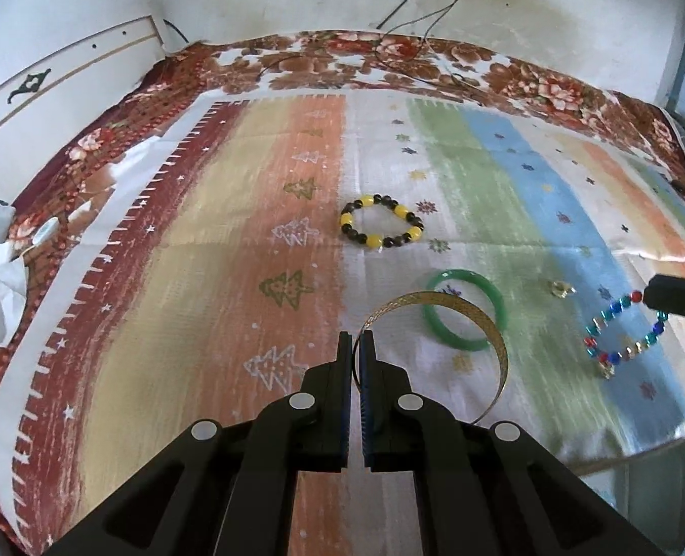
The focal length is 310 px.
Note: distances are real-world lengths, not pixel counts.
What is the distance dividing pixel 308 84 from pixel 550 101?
0.698 meters

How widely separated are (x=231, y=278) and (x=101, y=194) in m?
0.284

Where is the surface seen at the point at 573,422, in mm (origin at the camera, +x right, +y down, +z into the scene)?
(171, 111, 167)

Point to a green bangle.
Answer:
[496,302]

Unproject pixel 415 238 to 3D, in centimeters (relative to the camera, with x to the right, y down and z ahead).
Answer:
(6.7, -3.6, 28.1)

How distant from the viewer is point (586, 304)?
9.36 inches

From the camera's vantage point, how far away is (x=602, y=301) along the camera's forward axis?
0.238 meters

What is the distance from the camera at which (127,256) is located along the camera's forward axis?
0.858 feet

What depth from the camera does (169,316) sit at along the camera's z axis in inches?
8.61

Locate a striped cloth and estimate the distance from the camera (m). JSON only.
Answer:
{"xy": [247, 236], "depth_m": 0.281}

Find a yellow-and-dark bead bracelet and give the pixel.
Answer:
(381, 222)

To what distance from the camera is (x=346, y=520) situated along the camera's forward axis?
0.445 feet

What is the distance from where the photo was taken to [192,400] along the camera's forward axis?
17.6 cm

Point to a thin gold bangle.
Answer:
(496, 342)

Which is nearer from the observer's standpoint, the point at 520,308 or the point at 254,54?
the point at 520,308

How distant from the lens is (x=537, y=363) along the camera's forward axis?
20.4 centimetres

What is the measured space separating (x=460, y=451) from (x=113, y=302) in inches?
11.26

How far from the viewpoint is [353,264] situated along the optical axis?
0.860 feet

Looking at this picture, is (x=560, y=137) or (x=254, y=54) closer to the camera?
(x=560, y=137)

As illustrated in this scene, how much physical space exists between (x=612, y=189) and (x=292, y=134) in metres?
0.573

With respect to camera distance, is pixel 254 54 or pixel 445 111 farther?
pixel 254 54

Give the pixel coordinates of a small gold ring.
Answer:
(561, 289)
